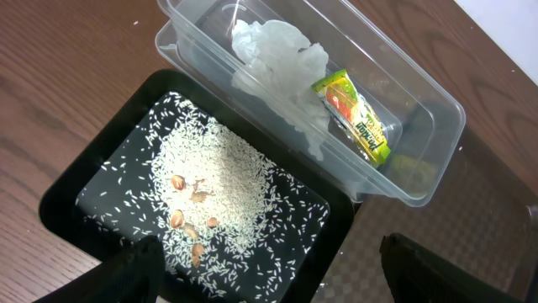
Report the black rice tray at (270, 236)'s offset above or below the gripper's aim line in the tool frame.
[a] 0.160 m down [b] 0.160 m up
[a] 0.160 m down
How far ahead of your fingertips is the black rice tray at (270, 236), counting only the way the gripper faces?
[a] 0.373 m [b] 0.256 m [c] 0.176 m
[c] 0.176 m
